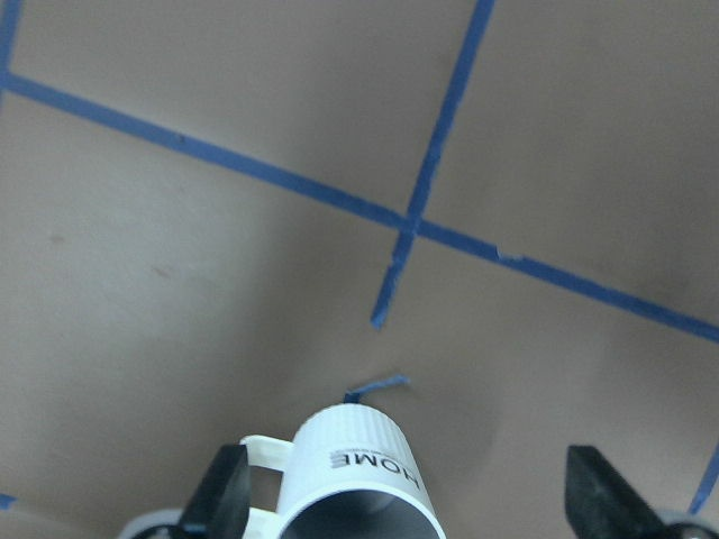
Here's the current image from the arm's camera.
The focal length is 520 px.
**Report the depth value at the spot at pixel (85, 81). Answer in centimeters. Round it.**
Depth: 29 cm.

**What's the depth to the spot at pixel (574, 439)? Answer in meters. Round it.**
I'd say 0.33 m.

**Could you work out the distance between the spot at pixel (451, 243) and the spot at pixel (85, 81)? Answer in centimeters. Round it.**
Approximately 22 cm.

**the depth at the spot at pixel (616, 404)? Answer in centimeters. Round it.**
Maybe 33 cm.

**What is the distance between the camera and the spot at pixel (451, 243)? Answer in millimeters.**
About 311 mm from the camera.

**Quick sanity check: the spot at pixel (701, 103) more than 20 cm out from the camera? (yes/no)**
Yes

